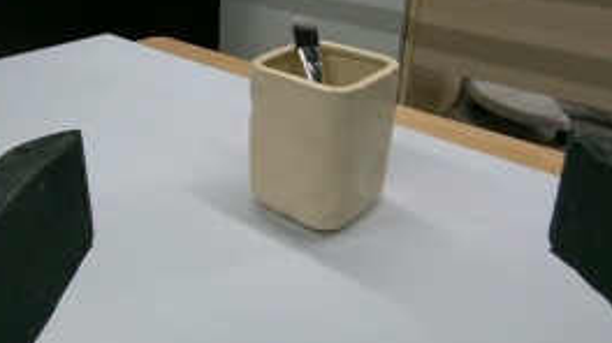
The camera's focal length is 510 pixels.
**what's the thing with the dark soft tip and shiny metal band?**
It's a small brush, standing bristles-up.

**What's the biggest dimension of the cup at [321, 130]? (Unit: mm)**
134

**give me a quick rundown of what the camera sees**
A cream, rounded-square cup stands on a white surface with a brush sticking out of it. Two dark gripper fingers show at the left and right edges. Behind it there's a wood-coloured table edge and some blurry grey and beige panels.

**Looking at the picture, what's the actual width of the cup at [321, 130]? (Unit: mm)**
93

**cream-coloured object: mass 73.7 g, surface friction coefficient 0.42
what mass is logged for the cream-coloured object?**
Its logged mass is 73.7 g.

